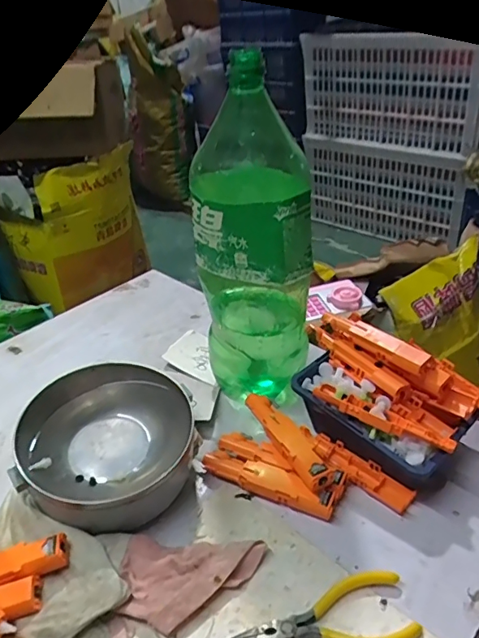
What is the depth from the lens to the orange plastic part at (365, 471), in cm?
46.0
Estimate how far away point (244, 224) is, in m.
0.431
